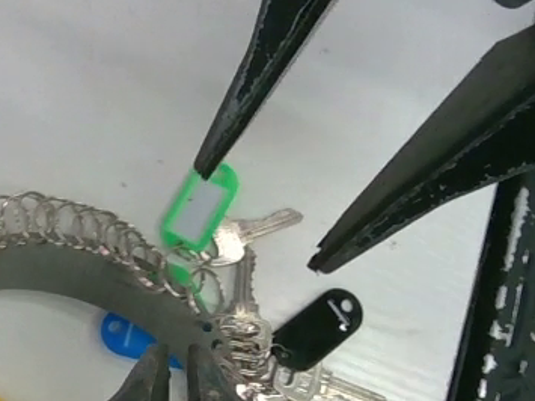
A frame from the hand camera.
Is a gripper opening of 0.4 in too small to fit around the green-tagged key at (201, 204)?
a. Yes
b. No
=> a
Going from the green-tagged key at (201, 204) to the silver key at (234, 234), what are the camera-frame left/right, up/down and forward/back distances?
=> right 0.6 in / down 0.5 in / forward 0.0 in
